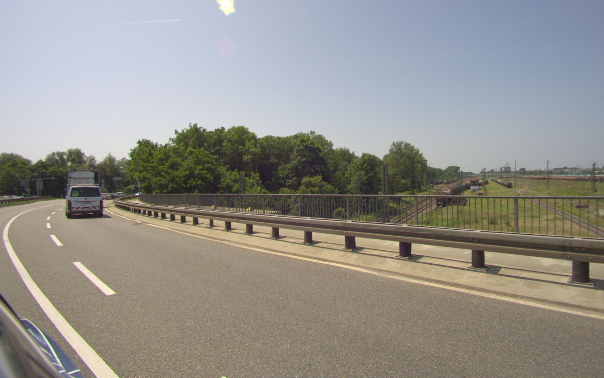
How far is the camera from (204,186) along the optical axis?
53.7 m

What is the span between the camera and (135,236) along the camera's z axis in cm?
1090

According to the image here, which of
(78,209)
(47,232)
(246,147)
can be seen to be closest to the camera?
(47,232)

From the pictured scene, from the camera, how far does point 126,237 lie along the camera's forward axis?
10768mm

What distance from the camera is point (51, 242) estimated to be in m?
9.54

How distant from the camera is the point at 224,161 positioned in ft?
243

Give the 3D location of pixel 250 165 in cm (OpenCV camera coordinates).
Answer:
(-1112, -504, 7405)

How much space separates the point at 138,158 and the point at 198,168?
16269mm

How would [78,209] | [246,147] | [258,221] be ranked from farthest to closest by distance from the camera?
[246,147] > [78,209] > [258,221]

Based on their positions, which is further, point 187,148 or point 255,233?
point 187,148

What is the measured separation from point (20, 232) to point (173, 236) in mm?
6684

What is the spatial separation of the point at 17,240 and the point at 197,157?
52119mm

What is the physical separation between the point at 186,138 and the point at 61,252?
7069 cm

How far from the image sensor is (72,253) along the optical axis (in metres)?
7.76

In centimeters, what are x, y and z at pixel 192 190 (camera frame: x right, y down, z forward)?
(-1766, 37, 5293)

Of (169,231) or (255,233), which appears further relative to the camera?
(169,231)

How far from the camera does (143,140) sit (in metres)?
74.9

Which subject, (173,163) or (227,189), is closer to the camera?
(173,163)

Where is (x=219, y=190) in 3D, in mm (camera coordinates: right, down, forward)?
(-14967, 448, 60656)

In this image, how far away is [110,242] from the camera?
31.4ft

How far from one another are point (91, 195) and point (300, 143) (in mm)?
62333

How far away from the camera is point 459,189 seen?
6395cm

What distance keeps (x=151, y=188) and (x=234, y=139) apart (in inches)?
1050
